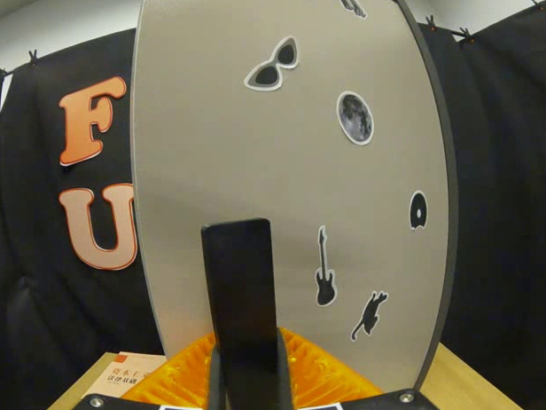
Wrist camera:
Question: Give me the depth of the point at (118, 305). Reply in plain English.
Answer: Approximately 76.5 cm.

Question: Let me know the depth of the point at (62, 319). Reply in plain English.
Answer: I'd estimate 75.7 cm.

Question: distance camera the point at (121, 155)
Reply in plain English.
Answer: I'd say 73.7 cm.

